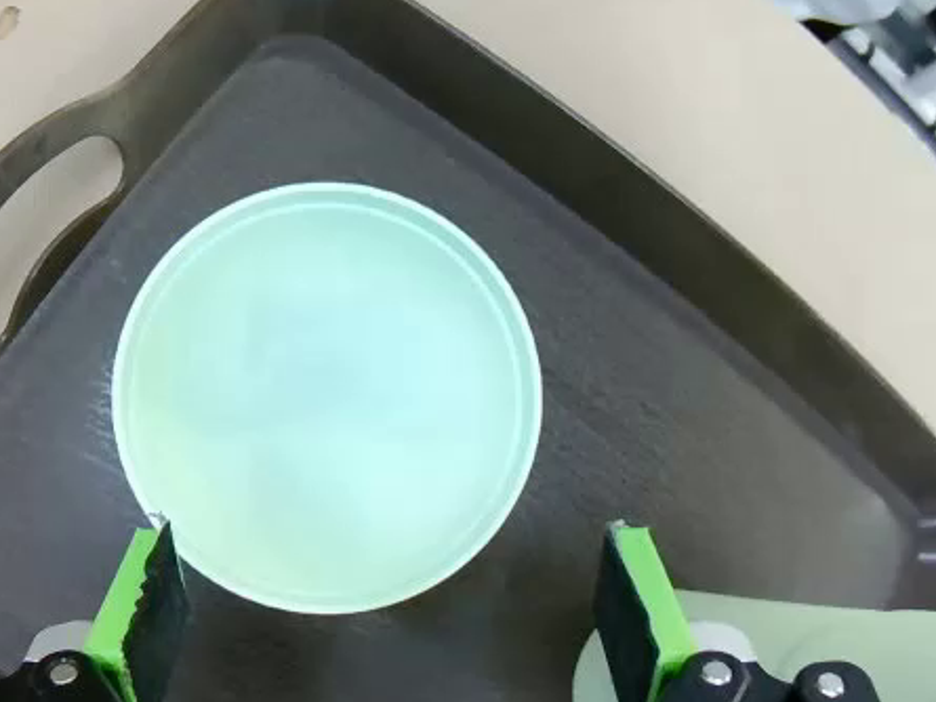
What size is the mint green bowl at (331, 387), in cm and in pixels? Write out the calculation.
Real size: about 11.3 cm
Edges: (326, 183), (326, 612)
Size in the image = 612 - 183 = 429 px
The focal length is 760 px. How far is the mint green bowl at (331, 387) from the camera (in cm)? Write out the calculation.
Depth = focal length * real size / size in the image = 760 * 11.3 / 429 = 20.0 cm
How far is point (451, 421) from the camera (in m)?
0.211
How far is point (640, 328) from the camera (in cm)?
26.5
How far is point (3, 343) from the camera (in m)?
0.233
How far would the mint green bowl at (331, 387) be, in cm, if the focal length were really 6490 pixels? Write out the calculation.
Depth = focal length * real size / size in the image = 6490 * 11.3 / 429 = 170.9 cm
